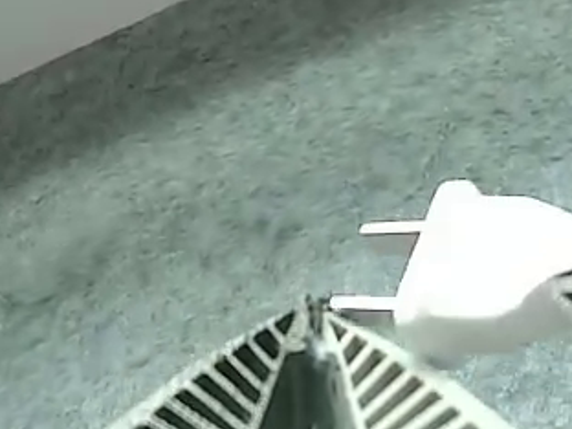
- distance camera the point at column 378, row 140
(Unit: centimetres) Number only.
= 32.8
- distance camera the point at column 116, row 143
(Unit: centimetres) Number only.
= 39.0
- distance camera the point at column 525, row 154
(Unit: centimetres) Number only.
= 29.5
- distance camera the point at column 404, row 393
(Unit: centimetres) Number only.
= 9.9
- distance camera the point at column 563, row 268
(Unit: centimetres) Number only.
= 9.2
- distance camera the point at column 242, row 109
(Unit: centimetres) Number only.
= 37.5
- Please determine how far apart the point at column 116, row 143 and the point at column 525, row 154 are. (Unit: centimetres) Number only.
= 19.1
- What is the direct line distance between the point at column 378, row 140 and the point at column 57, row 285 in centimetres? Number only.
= 14.0
